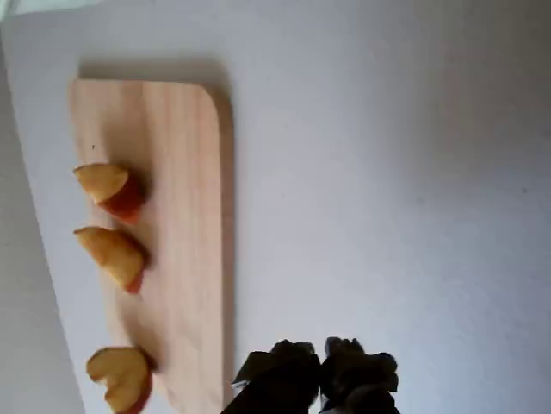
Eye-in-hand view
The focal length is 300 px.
> Which of the spot at (411, 273) or the spot at (527, 217) is the shorter distance from the camera?
spot at (527, 217)
> Please tell me the depth of the spot at (316, 28) as seen from the camera. In centimetres, please. No need to be exact. Number only.
10
> Which one is more distant from the lens: the spot at (320, 57) or the spot at (227, 61)?
spot at (227, 61)
> distance from camera to the spot at (247, 19)? In centimetres, please. No need to be exact. Number only.
12
> Say the depth of the spot at (344, 250). In centimetres, please. No need to be exact. Number only.
12
